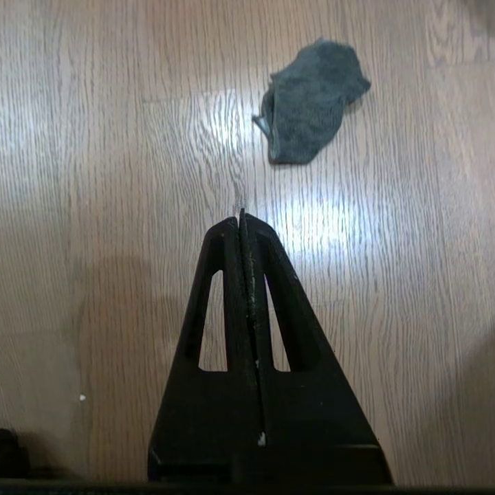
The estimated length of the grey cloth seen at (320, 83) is 162 mm.
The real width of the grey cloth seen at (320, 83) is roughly 108 mm.
